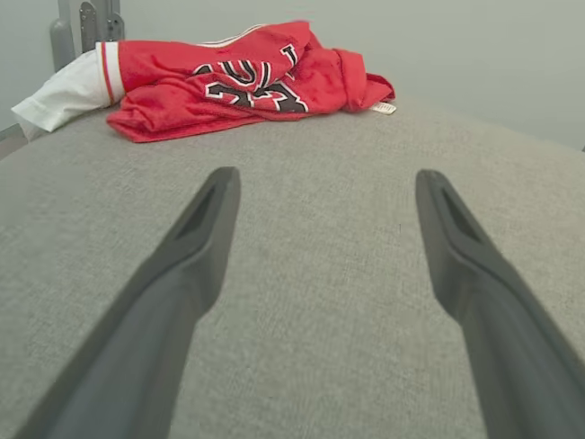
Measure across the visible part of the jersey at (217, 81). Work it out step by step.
Physical size ≈ 31.7 cm
Edges: (19, 103), (364, 66)
Apparent size = √((364 − 19)² + (103 − 66)²) = 347 px
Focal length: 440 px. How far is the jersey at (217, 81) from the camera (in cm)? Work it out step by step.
Distance from the camera = focal length × physical size ÷ apparent size = 440 × 31.7 ÷ 347 = 40.2 cm
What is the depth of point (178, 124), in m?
0.362
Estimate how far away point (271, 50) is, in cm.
42.7
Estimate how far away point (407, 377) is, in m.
0.225
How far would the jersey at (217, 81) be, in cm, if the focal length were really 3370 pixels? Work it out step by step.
Distance from the camera = focal length × physical size ÷ apparent size = 3370 × 31.7 ÷ 347 = 307.9 cm
